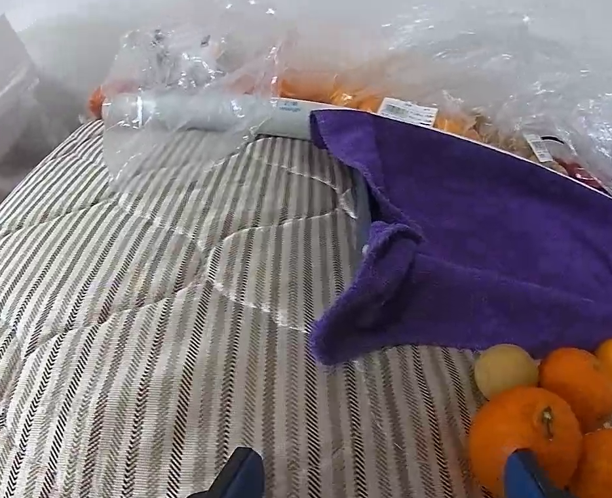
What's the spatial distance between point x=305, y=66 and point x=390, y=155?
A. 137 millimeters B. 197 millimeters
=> B
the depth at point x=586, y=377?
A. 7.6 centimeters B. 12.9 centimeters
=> B
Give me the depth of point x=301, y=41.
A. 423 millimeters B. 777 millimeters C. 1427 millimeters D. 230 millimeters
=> A
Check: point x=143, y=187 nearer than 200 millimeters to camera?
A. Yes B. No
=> B
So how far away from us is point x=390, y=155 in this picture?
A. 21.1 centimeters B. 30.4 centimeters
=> B
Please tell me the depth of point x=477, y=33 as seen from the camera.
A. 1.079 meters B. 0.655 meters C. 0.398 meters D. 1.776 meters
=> C
